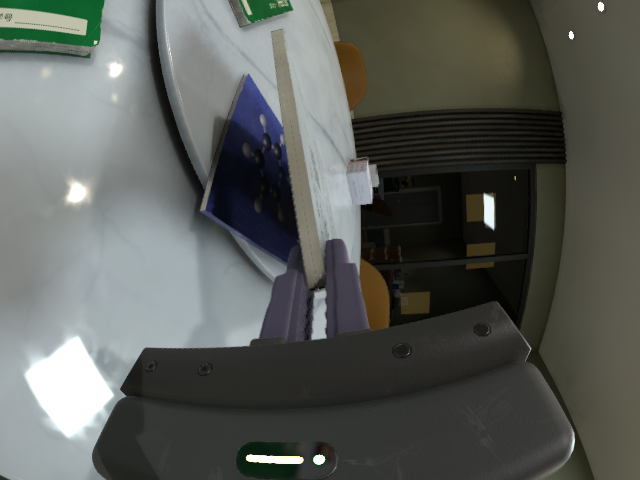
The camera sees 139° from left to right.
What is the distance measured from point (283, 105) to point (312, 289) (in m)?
0.103

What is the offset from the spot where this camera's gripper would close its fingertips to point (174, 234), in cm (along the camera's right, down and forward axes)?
(-12.5, -1.5, 5.1)

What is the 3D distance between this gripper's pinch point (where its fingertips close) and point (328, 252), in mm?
19

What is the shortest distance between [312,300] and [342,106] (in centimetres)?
94.8

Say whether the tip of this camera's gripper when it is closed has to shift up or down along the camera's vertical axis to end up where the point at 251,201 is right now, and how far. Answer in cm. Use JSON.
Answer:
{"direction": "up", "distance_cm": 5.0}

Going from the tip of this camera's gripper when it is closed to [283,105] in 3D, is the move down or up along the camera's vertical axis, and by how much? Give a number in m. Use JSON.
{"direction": "up", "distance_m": 0.087}

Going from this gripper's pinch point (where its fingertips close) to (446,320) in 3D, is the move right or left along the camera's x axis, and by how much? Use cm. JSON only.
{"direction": "right", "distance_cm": 3.2}

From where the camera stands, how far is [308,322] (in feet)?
0.352

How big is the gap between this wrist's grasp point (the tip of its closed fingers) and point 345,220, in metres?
0.622

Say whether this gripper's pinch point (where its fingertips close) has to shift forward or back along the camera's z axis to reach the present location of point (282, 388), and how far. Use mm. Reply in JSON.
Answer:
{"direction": "back", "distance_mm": 100}

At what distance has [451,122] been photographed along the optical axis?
1.758 m

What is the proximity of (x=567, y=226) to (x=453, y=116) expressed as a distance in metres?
1.467

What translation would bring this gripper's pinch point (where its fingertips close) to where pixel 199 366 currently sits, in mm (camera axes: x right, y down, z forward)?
(-33, 25, -91)

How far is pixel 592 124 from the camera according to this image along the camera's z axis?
3.457 ft

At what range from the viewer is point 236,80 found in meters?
0.250

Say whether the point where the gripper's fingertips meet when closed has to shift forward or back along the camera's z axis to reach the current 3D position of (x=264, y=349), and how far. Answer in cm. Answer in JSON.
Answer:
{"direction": "back", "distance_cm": 8.8}

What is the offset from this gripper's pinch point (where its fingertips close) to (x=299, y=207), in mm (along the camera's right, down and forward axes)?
(-10, -25, -27)

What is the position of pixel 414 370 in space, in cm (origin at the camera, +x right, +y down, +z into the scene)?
(2.0, 2.8, 4.9)

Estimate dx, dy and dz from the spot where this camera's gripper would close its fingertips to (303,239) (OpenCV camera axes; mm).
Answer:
(-8, -10, -30)

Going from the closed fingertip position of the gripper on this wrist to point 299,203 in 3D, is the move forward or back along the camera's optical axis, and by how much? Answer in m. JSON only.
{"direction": "back", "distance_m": 0.027}
